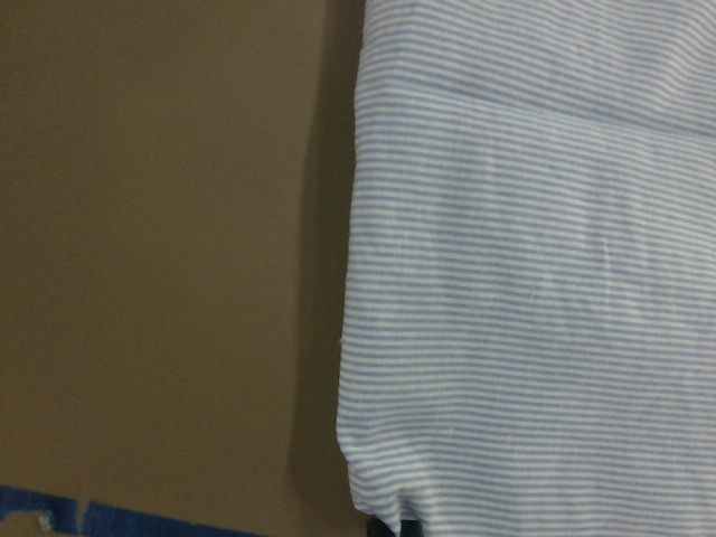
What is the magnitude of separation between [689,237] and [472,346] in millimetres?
88

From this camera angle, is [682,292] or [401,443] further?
[682,292]

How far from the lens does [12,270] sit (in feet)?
0.492

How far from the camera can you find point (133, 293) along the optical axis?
155 mm

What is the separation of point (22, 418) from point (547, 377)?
0.156 metres

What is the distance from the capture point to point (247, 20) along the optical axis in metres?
0.164

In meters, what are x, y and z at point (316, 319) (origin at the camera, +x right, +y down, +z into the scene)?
(-0.013, 0.015, 0.164)

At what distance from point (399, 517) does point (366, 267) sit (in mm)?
75

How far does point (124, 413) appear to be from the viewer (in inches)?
6.05

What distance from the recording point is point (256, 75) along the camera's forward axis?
16.4 centimetres

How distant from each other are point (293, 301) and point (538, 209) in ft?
0.271

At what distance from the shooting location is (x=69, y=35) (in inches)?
6.09

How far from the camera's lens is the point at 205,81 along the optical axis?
0.161 m

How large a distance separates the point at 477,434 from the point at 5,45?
182 millimetres

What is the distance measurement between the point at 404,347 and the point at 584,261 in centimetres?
6.5

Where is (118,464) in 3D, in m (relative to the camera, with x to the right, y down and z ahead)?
(-0.071, 0.057, 0.153)

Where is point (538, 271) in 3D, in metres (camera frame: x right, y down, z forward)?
(0.056, 0.000, 0.162)

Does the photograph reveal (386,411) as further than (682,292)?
No

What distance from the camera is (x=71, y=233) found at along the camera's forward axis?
0.501ft

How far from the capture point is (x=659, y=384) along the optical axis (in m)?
0.170
